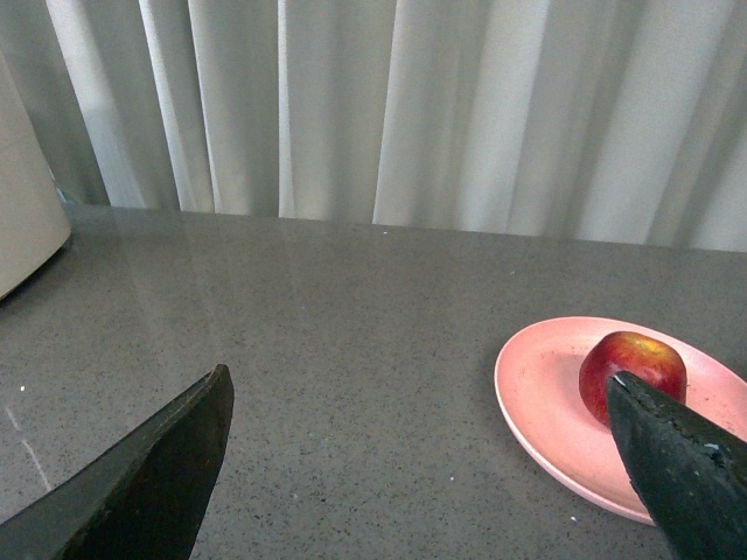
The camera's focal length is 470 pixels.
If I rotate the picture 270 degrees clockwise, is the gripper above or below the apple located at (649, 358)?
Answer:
below
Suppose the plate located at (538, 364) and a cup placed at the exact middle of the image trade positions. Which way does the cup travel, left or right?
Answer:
right
